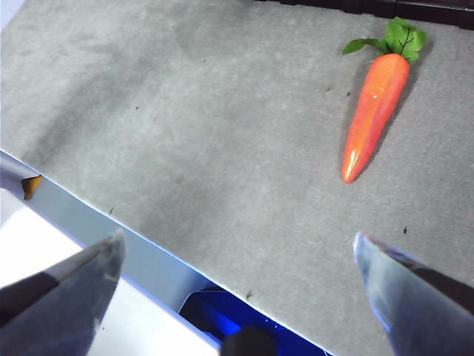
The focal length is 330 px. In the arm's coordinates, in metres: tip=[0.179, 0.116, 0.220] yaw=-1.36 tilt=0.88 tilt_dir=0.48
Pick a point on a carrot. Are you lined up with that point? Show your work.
Carrot: pixel (374, 111)
Where the gripper would land if lowered vertically: (310, 302)
Error right in the picture ≈ 0.084 m
Error up in the picture ≈ 0.173 m
Picture right, in the arm's axes = (cos(yaw), sin(yaw)) = (cos(-1.36), sin(-1.36)) = (0.209, -0.978)
Picture up, in the arm's axes = (-sin(yaw), cos(yaw)) = (0.978, 0.209)
Move = error right × picture right + error up × picture up = 0.084 × (0.209, -0.978) + 0.173 × (0.978, 0.209) = (0.187, -0.046) m
Goal = tip + move = (0.179, 0.116) + (0.187, -0.046) = (0.366, 0.070) m
Length of the move = √(0.187² + (-0.046)²) = 0.193 m
Lined up (within 0.02 m)? 0.193 ≥ 0.02, so no
